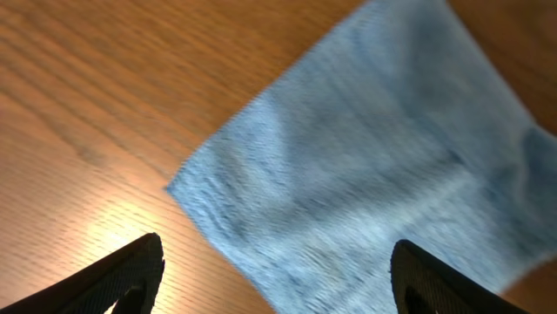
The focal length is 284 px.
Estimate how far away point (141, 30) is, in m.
0.197
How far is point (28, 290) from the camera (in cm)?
19.9
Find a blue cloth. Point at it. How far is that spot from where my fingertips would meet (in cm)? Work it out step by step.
Where the fingertips would meet: at (275, 260), depth ~ 9.5 cm
Blue cloth: at (365, 157), depth ~ 21.2 cm
Forward = object depth - fingertip depth = 21.2 - 9.5 = 11.7 cm
Right of the fingertips ~ 6.8 cm
Down from the fingertips ~ -3.4 cm
Straight-line distance = sqrt(forward**2 + right**2 + down**2) = sqrt(11.7**2 + 6.8**2 + (-3.4)**2) = 14.0 cm
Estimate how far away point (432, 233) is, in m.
0.218
